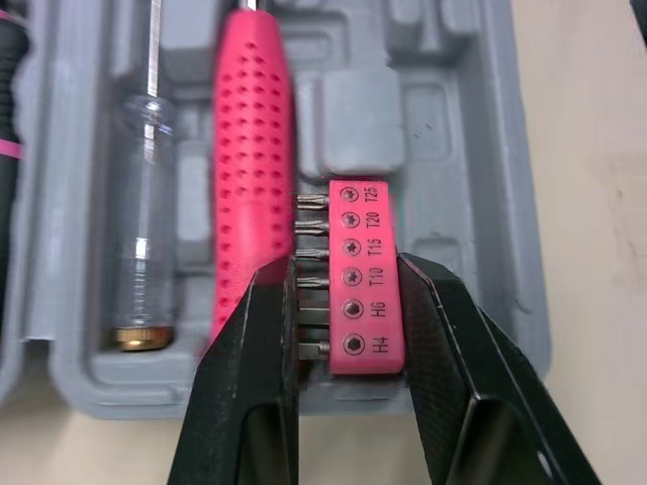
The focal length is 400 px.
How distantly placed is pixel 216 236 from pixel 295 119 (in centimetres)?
3.8

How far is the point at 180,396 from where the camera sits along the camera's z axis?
0.09m

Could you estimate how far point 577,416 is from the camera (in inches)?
4.11

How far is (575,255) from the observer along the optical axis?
4.34 inches

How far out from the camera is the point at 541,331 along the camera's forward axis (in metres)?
0.09

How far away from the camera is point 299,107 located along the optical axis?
0.10 meters

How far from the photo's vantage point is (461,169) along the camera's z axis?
0.359 ft

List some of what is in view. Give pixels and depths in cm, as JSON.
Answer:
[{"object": "hammer handle", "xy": [254, 152], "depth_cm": 9.8}, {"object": "pink bit holder", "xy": [359, 223], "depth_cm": 9.9}]

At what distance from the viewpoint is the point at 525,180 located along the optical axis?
0.324 ft

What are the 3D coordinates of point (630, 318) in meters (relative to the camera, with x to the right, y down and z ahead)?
(0.084, 0.022, 0.108)

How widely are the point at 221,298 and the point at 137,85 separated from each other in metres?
0.07

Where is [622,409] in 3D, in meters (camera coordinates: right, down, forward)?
(0.080, 0.045, 0.105)

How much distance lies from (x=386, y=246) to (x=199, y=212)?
0.165ft

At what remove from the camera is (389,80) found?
0.10 meters

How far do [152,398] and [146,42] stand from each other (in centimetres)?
9.5
